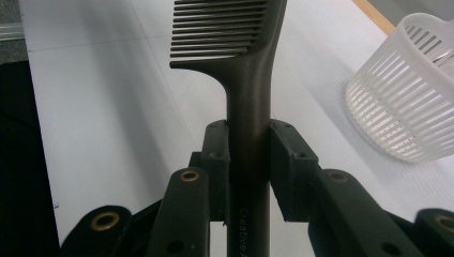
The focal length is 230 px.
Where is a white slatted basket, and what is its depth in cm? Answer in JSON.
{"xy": [399, 95], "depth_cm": 21.6}
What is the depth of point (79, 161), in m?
0.176
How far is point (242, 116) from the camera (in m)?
0.088
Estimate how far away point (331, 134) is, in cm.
25.2
